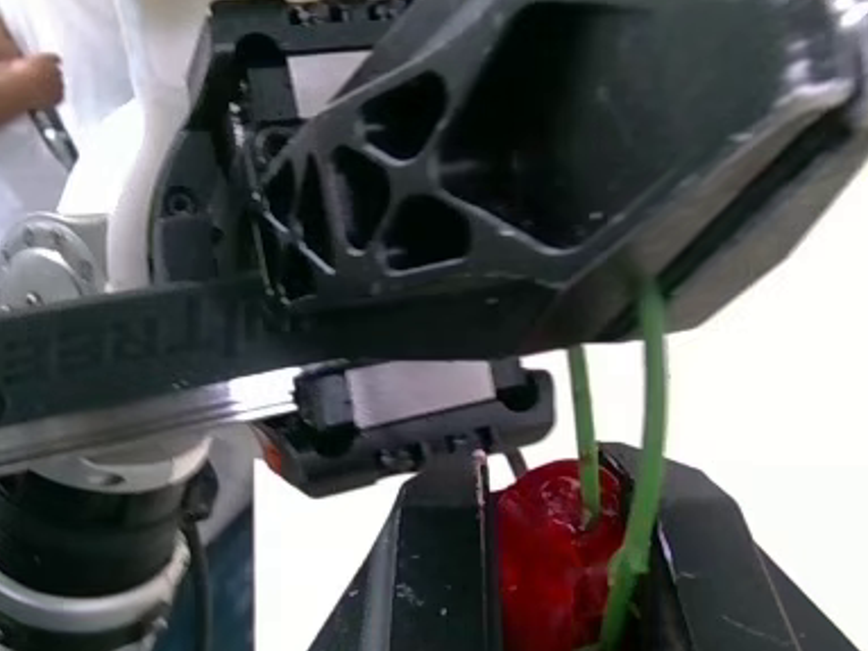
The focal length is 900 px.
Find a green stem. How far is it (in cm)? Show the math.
Pixel: (631, 561)
Edge pixels: (620, 647), (662, 300)
Apparent span = √((662 - 620)² + (647 - 300)²) = 350 px
True span ≈ 2.8 cm
Depth = focal length × true span / apparent span = 900 × 2.8 / 350 = 7.2 cm
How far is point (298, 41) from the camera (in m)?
0.117
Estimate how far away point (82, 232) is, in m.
0.156
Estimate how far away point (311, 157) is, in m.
0.077
